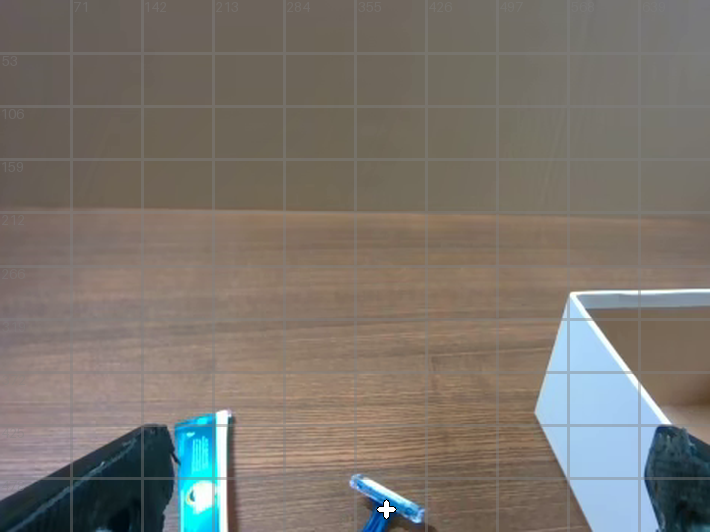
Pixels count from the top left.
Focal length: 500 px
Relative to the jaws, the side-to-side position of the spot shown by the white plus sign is 0.5 inches to the left.
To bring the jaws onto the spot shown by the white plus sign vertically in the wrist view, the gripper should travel 6.3 inches down.
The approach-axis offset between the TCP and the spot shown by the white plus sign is 4.4 inches.
